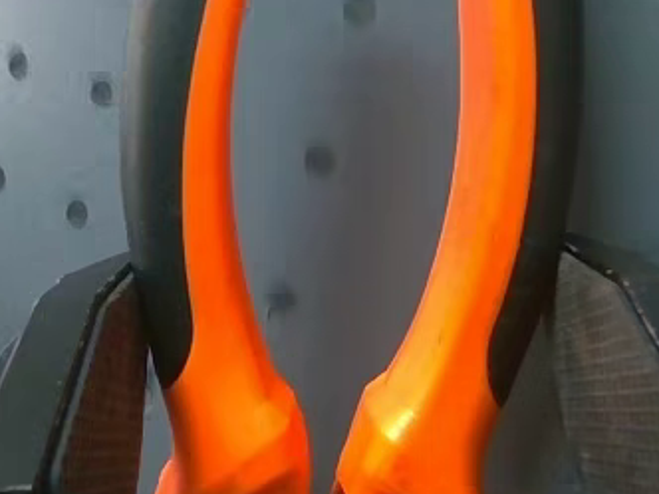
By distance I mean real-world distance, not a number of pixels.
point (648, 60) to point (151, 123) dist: 2.6 inches
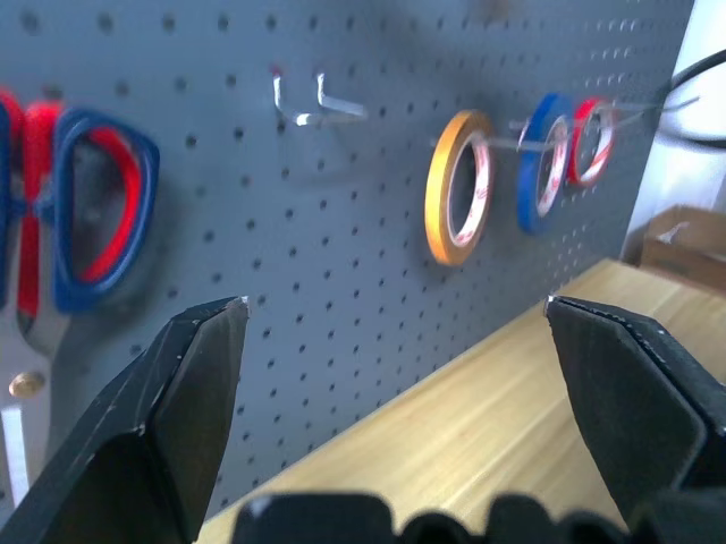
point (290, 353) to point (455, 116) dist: 8.3 inches
